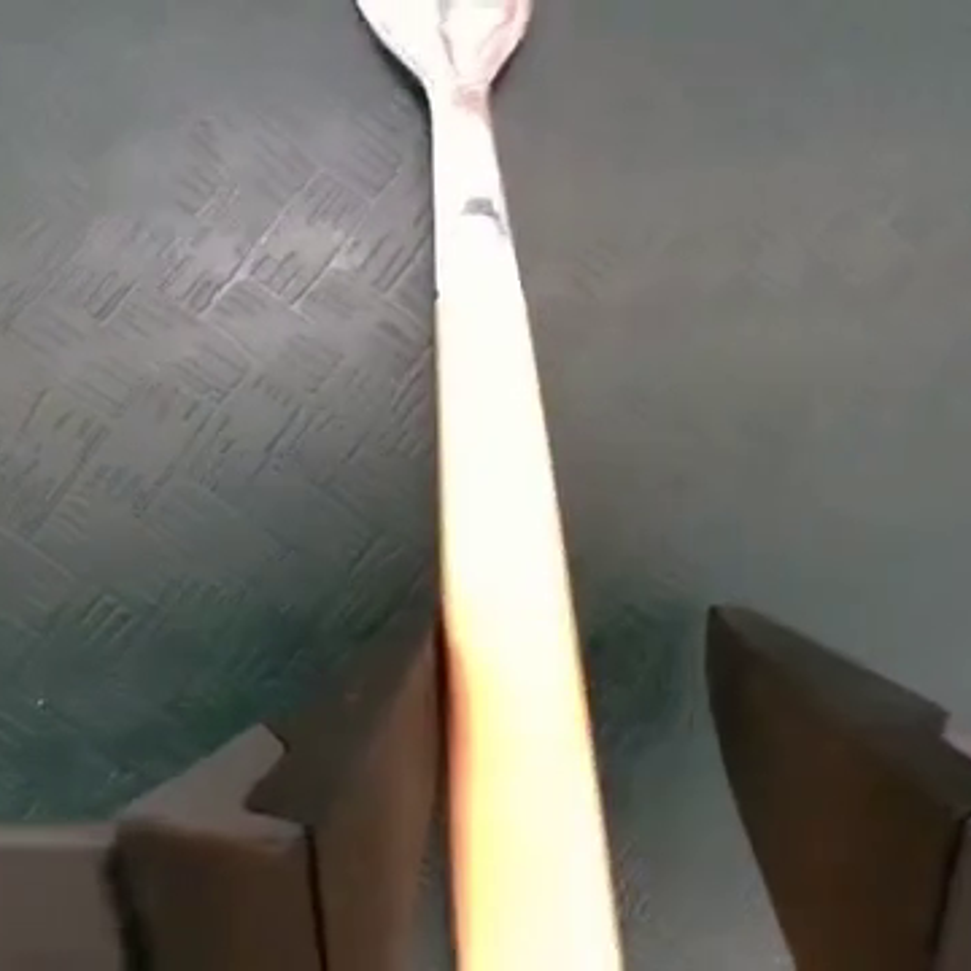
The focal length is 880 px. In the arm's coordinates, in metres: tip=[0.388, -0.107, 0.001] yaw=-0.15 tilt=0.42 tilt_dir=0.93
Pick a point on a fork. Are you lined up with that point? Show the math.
Fork: at (492, 513)
Going straight down, the gripper lands at: (565, 646)
Offset right in the picture ≈ -0.011 m
Offset up in the picture ≈ 0.017 m
Picture right, in the arm's axes = (cos(yaw), sin(yaw)) = (cos(-0.15), sin(-0.15)) = (0.989, -0.149)
Picture up, in the arm's axes = (-sin(yaw), cos(yaw)) = (0.149, 0.989)
Move = offset right × picture right + offset up × picture up = -0.011 × (0.989, -0.149) + 0.017 × (0.149, 0.989) = (-0.008, 0.018) m
Target = tip + move = (0.388, -0.107) + (-0.008, 0.018) = (0.380, -0.089) m
Length of the move = √((-0.008)² + 0.018²) = 0.01970 m
Lined up (within 0.02 m)? 0.01970 < 0.02, so yes
